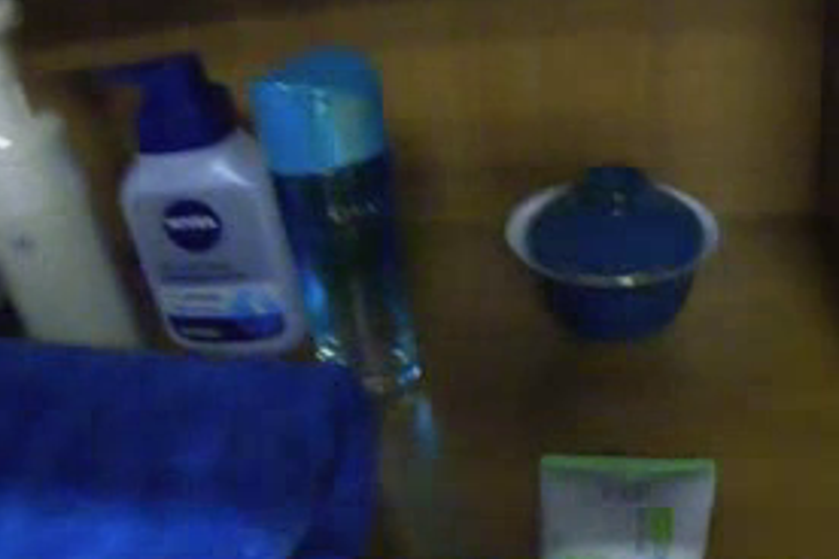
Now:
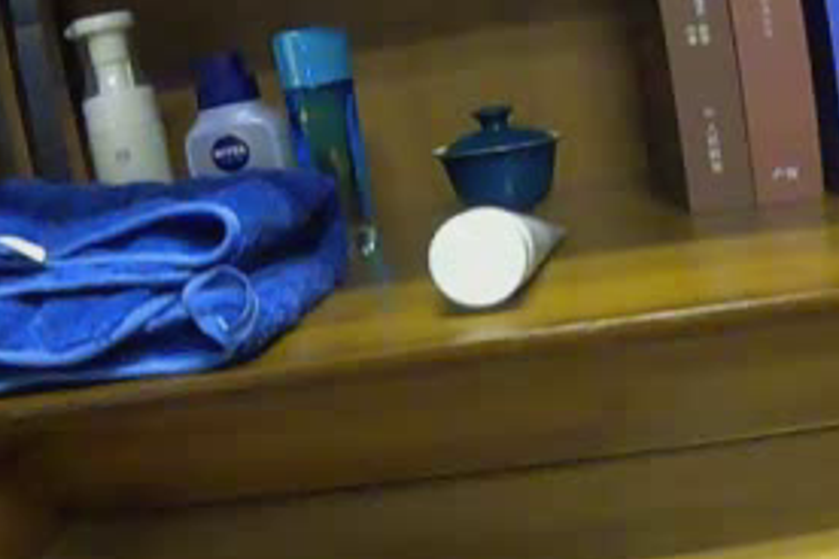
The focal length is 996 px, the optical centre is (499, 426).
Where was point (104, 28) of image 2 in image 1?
out of view
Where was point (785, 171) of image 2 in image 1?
out of view
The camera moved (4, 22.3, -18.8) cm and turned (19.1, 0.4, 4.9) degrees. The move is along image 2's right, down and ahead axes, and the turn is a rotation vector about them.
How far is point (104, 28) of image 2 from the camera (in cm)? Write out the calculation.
In image 1: out of view, so can't triangulate
Depth by eye: about 49.2 cm
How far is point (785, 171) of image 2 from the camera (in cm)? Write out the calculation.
In image 1: out of view, so can't triangulate
Depth by eye: about 47.8 cm
